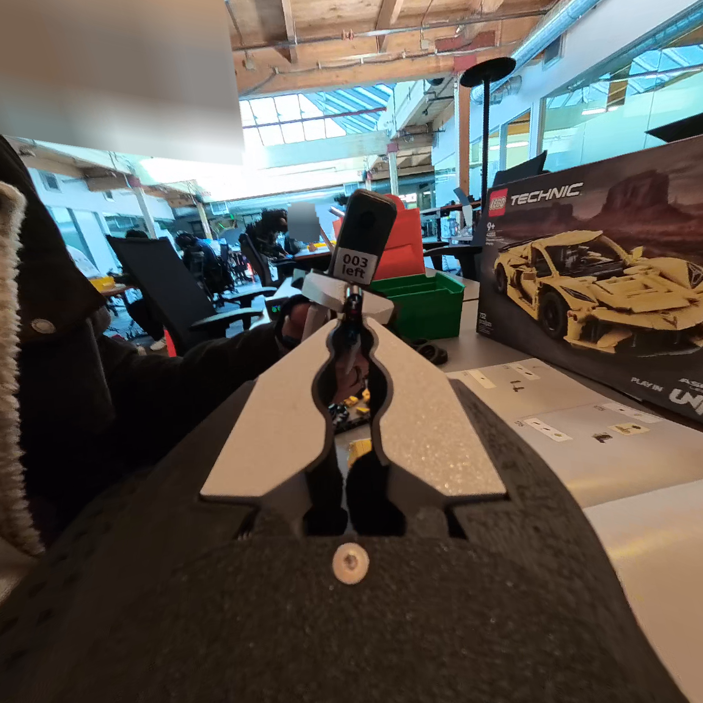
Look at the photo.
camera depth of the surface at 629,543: 18.2 centimetres
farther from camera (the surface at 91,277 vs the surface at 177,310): the surface at 91,277
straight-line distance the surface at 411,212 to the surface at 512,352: 75.9 centimetres
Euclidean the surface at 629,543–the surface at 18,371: 45.0 centimetres
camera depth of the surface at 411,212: 108.6 centimetres
